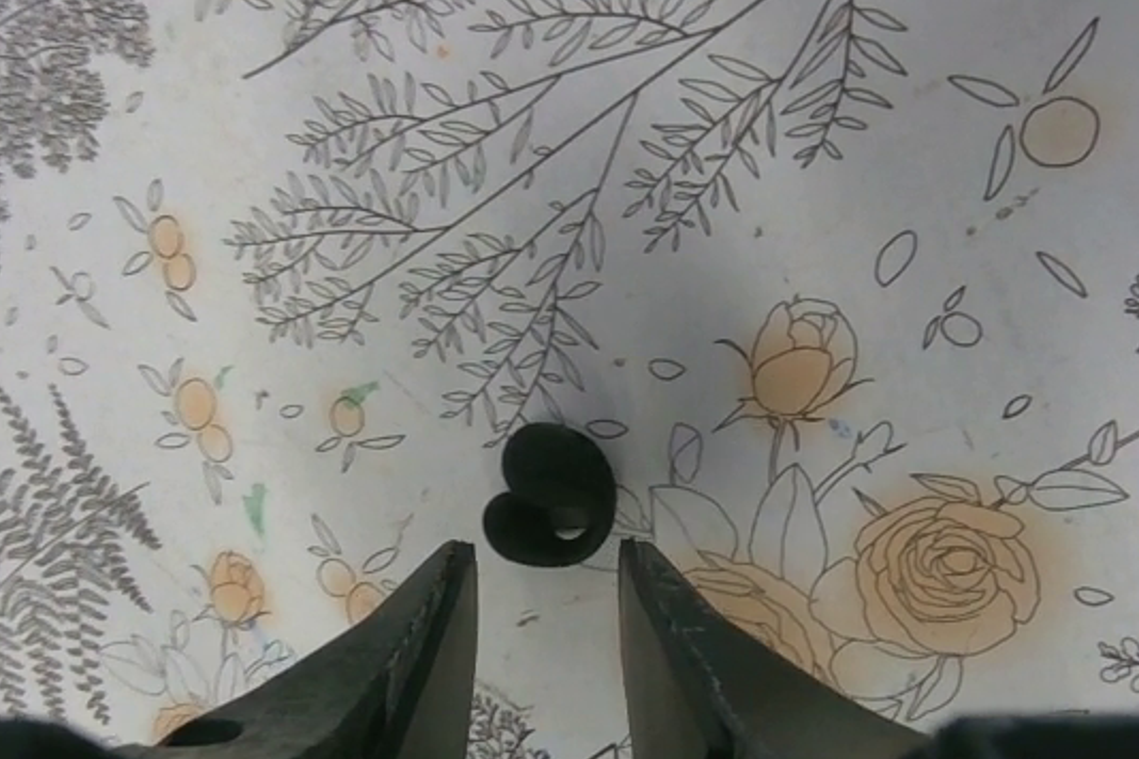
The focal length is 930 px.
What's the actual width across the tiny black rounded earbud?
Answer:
0.8 inches
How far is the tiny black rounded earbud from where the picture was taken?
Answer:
6.5 inches
